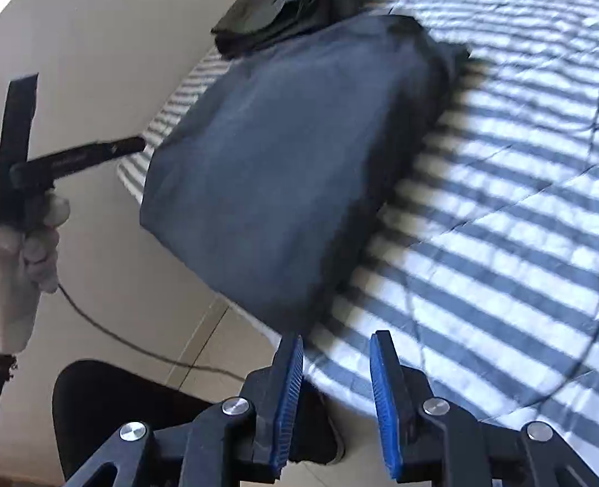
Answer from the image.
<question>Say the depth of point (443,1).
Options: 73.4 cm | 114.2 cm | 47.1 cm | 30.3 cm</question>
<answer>30.3 cm</answer>
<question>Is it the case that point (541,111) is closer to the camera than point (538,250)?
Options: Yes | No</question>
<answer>No</answer>
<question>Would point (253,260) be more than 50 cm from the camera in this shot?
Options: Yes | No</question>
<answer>No</answer>
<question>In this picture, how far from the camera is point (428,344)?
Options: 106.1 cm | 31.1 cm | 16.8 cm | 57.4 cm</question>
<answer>16.8 cm</answer>
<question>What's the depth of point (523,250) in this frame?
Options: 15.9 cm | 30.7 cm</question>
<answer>15.9 cm</answer>
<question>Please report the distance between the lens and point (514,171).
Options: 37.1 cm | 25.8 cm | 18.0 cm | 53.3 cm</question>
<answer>18.0 cm</answer>
